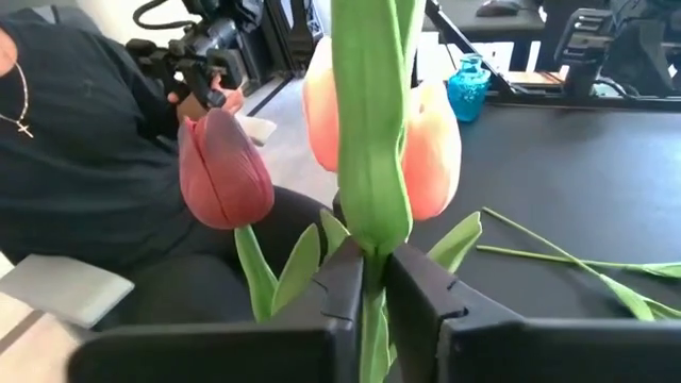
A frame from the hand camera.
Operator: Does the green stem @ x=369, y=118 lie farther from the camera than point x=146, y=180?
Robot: No
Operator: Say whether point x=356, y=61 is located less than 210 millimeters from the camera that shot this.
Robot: Yes
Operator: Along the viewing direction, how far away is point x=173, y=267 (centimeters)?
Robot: 70.8
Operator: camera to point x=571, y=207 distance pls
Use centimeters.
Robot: 51.3
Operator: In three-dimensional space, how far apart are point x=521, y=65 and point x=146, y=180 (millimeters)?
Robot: 1094
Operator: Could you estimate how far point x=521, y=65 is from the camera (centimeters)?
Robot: 107.6
